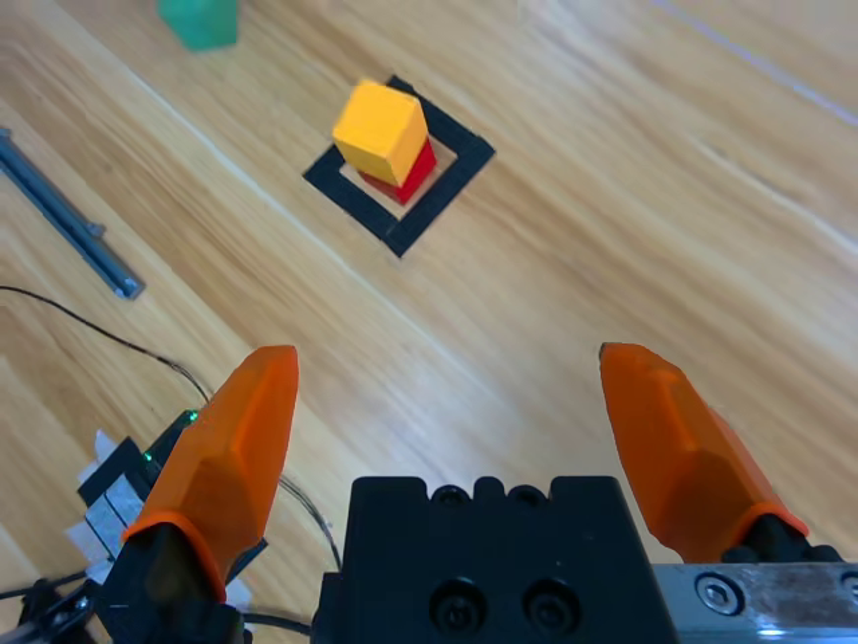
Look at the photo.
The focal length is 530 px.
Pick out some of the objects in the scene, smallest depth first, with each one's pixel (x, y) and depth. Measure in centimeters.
- yellow cube: [381, 130], 30.2 cm
- red cube: [426, 160], 35.7 cm
- black square frame: [472, 152], 37.3 cm
- dark metal bar: [85, 236], 39.8 cm

